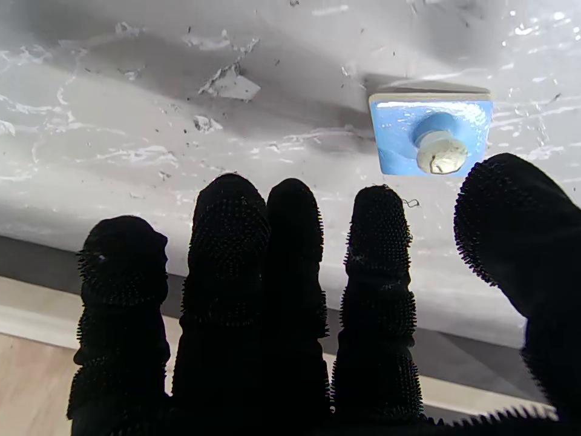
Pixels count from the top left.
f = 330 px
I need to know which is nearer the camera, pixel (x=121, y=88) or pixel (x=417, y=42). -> pixel (x=417, y=42)
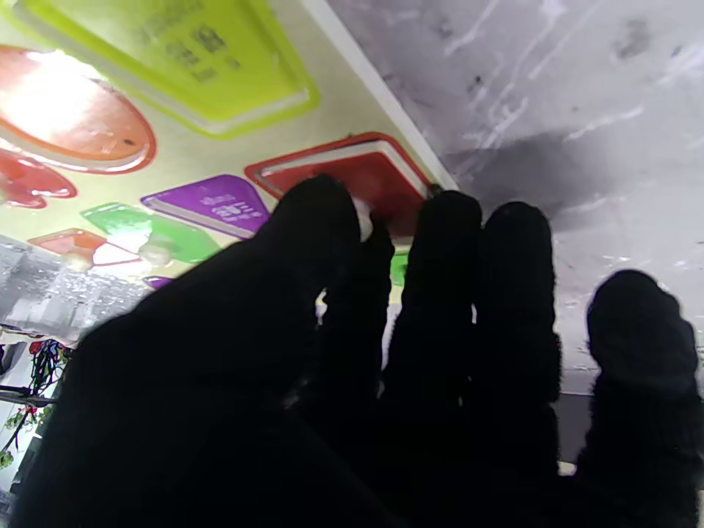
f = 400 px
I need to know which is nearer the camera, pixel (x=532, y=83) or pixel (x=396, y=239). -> pixel (x=532, y=83)
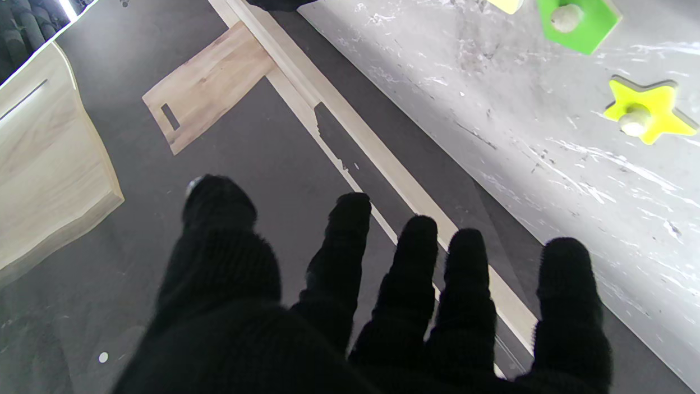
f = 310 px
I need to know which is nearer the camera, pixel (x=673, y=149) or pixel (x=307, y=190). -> pixel (x=673, y=149)
